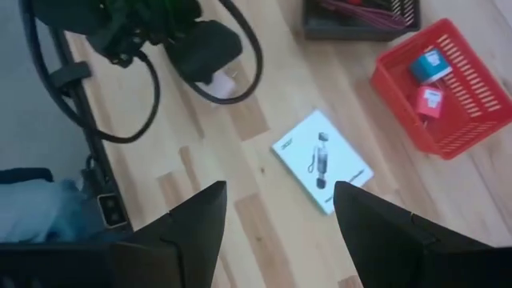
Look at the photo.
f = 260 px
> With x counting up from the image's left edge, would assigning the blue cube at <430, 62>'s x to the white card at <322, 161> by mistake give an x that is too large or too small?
too large
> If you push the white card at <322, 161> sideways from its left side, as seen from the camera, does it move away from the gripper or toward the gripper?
away from the gripper
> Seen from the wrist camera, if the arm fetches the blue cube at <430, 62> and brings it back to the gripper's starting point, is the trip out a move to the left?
no
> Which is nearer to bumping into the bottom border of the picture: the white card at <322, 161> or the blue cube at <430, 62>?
the white card
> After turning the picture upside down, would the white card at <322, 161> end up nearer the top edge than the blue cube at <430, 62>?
yes
